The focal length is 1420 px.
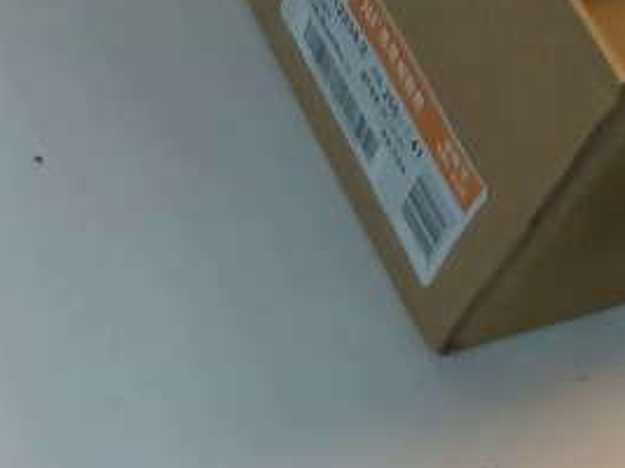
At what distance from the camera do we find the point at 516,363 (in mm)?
432

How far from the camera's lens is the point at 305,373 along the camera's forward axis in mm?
412

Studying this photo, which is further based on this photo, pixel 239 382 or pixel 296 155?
pixel 296 155

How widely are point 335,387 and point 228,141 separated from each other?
0.294 feet

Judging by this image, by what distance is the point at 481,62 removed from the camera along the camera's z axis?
366 millimetres

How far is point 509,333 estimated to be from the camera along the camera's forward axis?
433 millimetres

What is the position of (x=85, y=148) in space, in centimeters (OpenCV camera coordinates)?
(-7.0, -2.7, 43.6)

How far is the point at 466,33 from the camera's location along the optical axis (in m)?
0.37

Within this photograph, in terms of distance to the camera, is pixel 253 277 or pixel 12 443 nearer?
pixel 12 443

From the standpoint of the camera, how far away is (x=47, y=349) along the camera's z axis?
0.40 meters

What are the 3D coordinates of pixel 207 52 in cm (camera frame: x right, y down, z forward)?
(-3.4, -6.0, 46.8)

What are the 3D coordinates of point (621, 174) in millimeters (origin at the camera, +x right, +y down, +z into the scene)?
(73, -14, 353)

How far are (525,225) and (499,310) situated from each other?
47mm

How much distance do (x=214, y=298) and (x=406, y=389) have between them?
0.203 ft

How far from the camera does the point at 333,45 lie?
0.43m

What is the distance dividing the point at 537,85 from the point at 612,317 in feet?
0.41

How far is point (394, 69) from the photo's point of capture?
0.41 m

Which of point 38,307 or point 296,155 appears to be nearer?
point 38,307

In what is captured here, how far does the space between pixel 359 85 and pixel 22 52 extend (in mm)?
110

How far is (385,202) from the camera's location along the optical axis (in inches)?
16.79

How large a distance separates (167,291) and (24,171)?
58 mm
